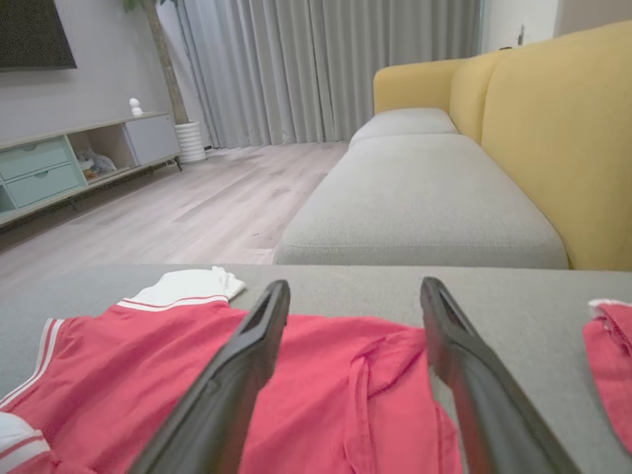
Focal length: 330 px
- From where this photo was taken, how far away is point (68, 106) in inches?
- I'd say 96.9 in.
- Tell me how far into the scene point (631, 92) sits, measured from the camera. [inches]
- Its depth is about 16.4 in.
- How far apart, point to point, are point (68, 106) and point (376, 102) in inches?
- Roughly 90.1 in.
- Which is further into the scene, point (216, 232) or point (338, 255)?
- Point (216, 232) is the more distant one.
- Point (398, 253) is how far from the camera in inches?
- Approximately 22.4 in.
